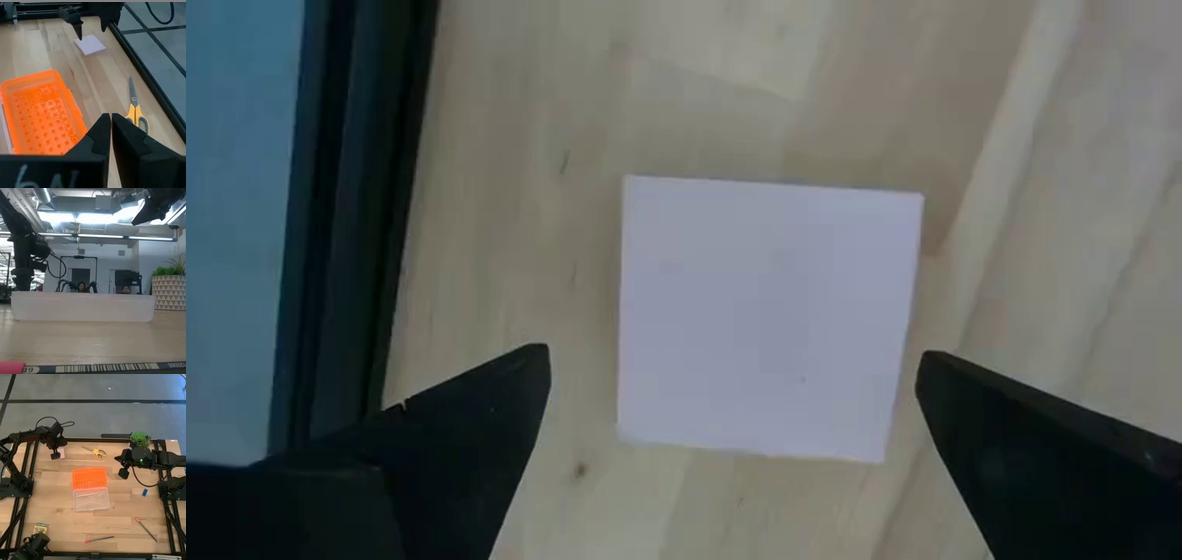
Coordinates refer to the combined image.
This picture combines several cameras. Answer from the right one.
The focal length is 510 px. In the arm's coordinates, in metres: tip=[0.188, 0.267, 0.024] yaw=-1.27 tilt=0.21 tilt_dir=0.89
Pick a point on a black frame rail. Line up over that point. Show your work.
Black frame rail: pixel (357, 202)
Spot straight below the gripper: (738, 331)
Offset right in the picture ≈ -0.105 m
Offset up in the picture ≈ 0.038 m
Picture right, in the arm's axes = (cos(yaw), sin(yaw)) = (cos(-1.27), sin(-1.27)) = (0.296, -0.955)
Picture up, in the arm's axes = (-sin(yaw), cos(yaw)) = (0.955, 0.296)
Move = offset right * picture right + offset up * picture up = -0.105 * (0.296, -0.955) + 0.038 * (0.955, 0.296) = (0.005, 0.112) m
Goal = tip + move = (0.188, 0.267) + (0.005, 0.112) = (0.193, 0.379) m
Length of the move = sqrt(0.005^2 + 0.112^2) = 0.112 m
Lined up already (within 0.02 m)? 0.112 >= 0.02, so no
